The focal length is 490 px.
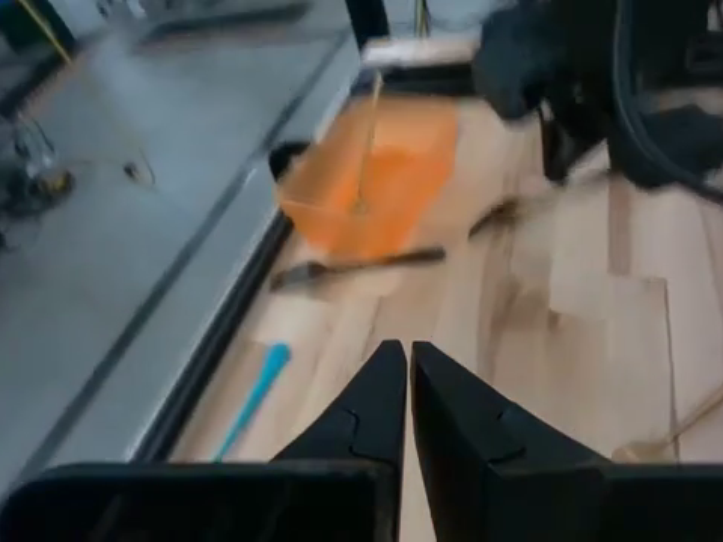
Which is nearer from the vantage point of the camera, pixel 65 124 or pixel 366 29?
pixel 366 29

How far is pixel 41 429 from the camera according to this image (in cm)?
151.4

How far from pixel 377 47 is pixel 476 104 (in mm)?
243

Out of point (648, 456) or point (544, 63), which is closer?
point (544, 63)

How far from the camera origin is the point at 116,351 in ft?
5.469

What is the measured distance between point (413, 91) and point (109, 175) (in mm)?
2299

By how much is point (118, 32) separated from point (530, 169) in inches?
177.10

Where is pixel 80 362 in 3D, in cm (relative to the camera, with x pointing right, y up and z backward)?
(-97.1, -31.5, -167.4)

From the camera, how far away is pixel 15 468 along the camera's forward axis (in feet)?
4.732

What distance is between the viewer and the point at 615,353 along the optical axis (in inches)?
14.14

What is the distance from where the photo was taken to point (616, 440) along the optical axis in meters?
0.319

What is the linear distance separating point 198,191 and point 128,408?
1054 millimetres

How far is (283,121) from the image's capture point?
2441mm

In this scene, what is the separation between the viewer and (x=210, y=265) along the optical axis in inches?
72.80

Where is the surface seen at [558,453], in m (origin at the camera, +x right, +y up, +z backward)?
(0.024, -0.022, -0.059)

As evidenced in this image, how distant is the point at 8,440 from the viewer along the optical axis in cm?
151.7

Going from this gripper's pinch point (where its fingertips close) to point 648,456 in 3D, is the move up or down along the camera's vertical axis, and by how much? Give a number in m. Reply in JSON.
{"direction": "down", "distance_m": 0.099}

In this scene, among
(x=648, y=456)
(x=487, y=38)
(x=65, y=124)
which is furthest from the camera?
(x=65, y=124)

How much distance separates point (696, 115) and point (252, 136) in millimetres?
2336

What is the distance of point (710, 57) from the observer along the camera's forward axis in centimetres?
52.8

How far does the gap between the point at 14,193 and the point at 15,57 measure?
2308 mm

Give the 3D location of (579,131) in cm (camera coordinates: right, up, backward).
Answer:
(13.7, 8.8, -30.6)

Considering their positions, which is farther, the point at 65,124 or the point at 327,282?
the point at 65,124

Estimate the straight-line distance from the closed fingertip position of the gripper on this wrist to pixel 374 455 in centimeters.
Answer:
5.1

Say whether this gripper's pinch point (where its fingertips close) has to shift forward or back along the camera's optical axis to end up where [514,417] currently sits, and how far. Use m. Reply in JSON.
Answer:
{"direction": "back", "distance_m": 0.040}

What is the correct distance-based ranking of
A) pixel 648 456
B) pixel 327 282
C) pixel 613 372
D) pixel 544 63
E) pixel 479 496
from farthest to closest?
1. pixel 327 282
2. pixel 613 372
3. pixel 648 456
4. pixel 544 63
5. pixel 479 496

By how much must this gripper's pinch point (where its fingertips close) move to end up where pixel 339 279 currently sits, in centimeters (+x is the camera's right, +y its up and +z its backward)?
(-3.2, 1.2, -36.6)
